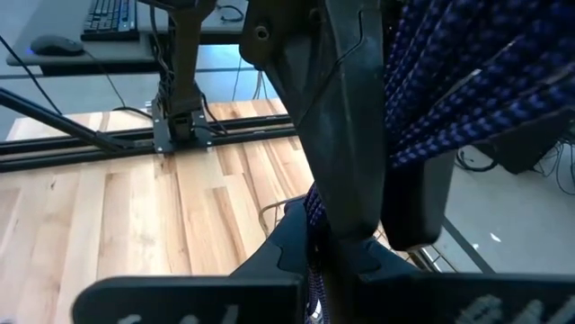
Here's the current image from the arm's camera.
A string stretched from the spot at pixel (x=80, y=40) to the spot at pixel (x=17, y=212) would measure 22.8 inches.
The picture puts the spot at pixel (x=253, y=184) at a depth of 24.9 inches.
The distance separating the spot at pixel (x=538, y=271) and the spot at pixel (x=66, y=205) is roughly 84.5 inches.
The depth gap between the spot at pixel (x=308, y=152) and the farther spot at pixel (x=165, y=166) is 21.8 inches.
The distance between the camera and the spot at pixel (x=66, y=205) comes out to 20.8 inches.
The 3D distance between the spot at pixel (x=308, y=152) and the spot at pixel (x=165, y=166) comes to 24.2 inches.
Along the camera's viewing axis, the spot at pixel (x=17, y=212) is 19.9 inches out.
